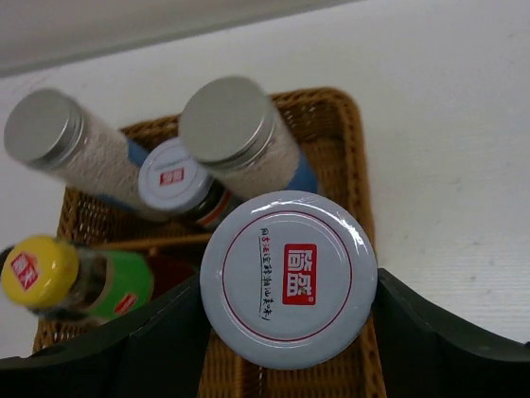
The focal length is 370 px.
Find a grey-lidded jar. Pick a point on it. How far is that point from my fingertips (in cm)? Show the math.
Where the fingertips would meet: at (292, 279), depth ~ 14.9 cm
Grey-lidded jar: at (232, 128), depth ~ 21.0 cm
Forward = object depth - fingertip depth = 21.0 - 14.9 = 6.1 cm
Right of the fingertips ~ -3.6 cm
Down from the fingertips ~ -7.7 cm
Straight-line distance = sqrt(forward**2 + right**2 + down**2) = sqrt(6.1**2 + (-3.6)**2 + (-7.7)**2) = 10.5 cm
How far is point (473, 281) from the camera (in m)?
0.299
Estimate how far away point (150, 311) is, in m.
0.100
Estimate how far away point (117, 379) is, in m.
0.072
